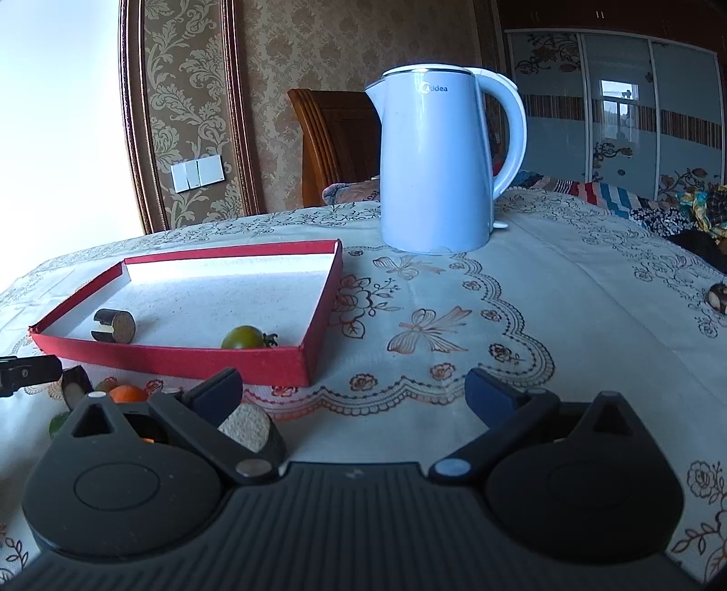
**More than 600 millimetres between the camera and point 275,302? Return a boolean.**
false

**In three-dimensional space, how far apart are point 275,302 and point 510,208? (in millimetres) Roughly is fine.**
475 millimetres

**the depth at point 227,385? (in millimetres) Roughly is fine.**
111 millimetres

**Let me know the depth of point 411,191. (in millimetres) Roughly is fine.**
394 millimetres

